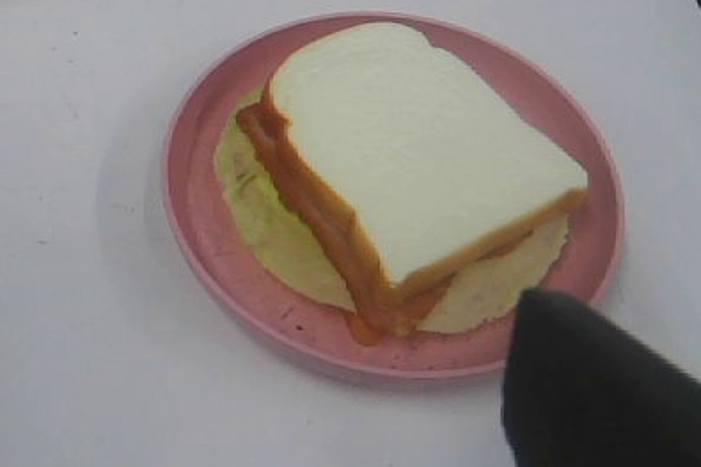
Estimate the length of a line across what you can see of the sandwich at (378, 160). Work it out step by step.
Physical span: about 14.5 cm
Opposite edges: (282, 63), (511, 293)
Span in the image = sqrt((511 - 282)^2 + (293 - 63)^2) = 325 px
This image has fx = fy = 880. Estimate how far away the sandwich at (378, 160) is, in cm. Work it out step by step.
Distance = focal length * physical span / span in the image = 880 * 14.5 / 325 = 39.3 cm
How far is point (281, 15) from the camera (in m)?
0.52
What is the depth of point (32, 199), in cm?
43.5
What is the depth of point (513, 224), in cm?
36.8
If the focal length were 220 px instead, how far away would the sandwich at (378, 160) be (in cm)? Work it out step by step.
Distance = focal length * physical span / span in the image = 220 * 14.5 / 325 = 9.8 cm
